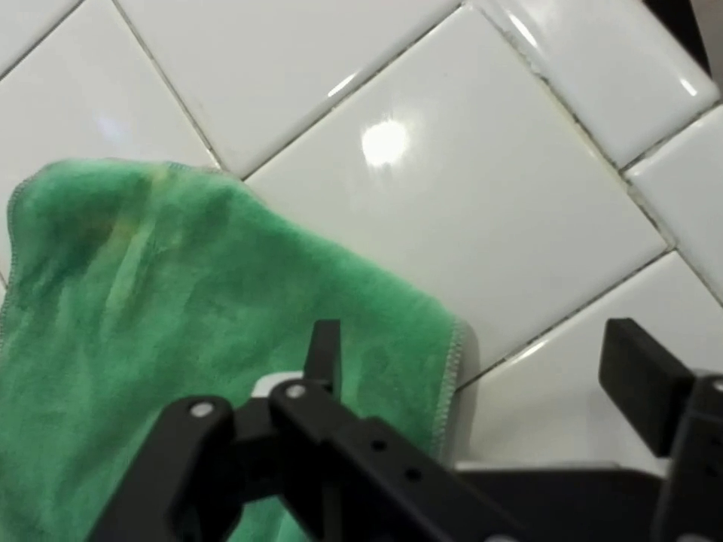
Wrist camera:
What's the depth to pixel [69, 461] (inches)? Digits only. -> 9.1
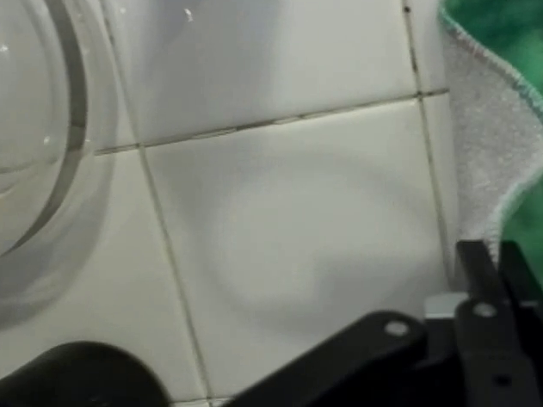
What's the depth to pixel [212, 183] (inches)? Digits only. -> 10.2
